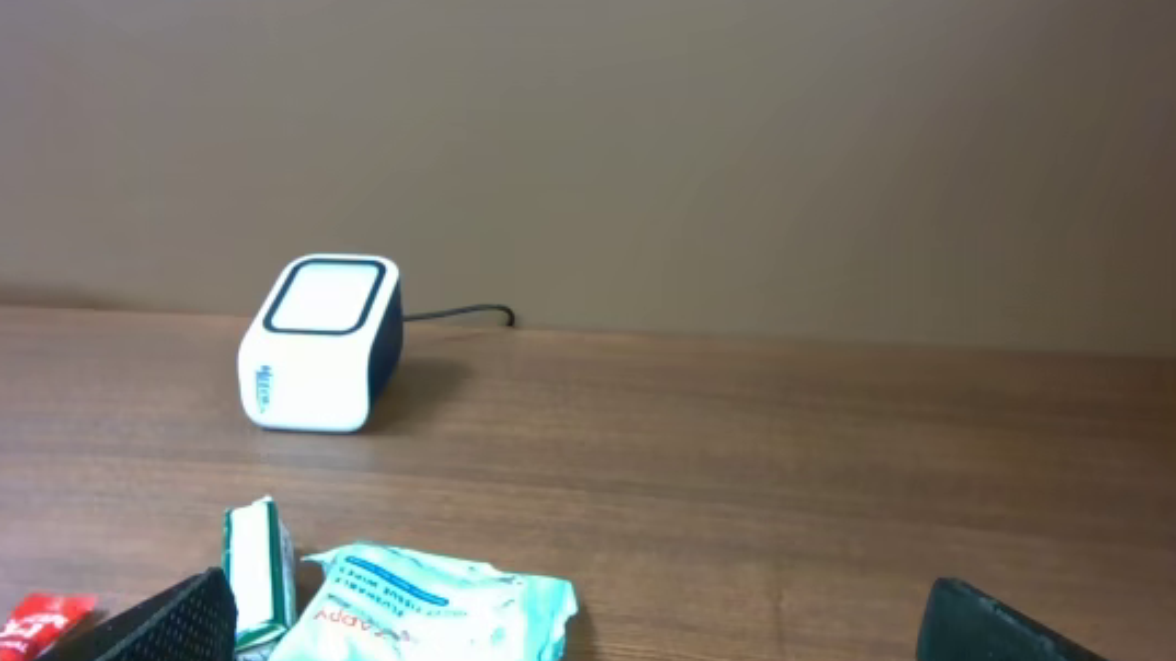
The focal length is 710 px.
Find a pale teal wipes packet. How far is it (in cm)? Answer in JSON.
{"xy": [425, 633], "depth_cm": 28.7}
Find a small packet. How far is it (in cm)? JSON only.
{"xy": [47, 616], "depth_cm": 31.8}
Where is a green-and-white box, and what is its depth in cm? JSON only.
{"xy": [257, 535], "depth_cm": 33.3}
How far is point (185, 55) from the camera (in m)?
0.568
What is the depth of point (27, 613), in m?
0.321
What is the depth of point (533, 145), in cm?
57.2
